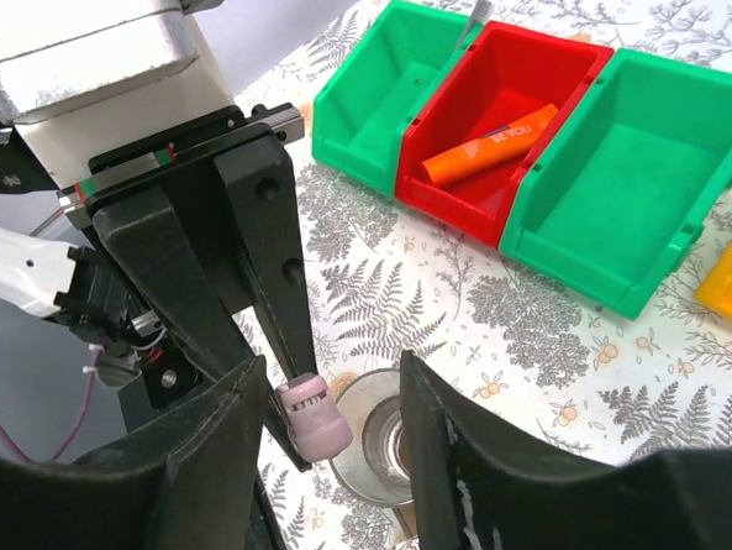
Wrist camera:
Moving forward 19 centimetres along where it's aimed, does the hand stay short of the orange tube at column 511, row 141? Yes.
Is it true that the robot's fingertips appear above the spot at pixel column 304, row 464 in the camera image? Yes.
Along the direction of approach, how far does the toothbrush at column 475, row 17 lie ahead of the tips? ~41.0 centimetres.
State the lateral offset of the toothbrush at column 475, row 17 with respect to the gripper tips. Right: 12.8 centimetres.
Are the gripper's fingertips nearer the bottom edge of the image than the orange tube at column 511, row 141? Yes.
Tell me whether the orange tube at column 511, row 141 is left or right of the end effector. Right.
